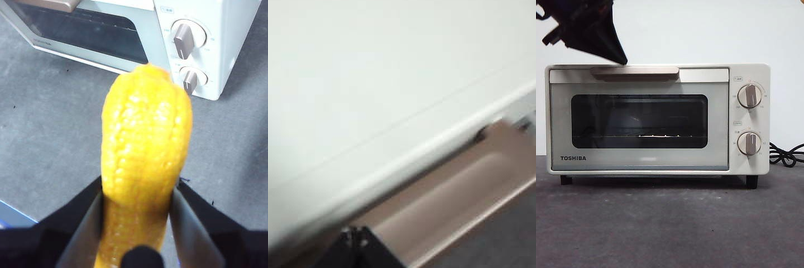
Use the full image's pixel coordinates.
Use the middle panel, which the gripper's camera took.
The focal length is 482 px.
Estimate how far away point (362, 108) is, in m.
0.16
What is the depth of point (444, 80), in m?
0.18
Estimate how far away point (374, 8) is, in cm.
19.5
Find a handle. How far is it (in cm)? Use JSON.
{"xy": [465, 193], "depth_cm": 16.6}
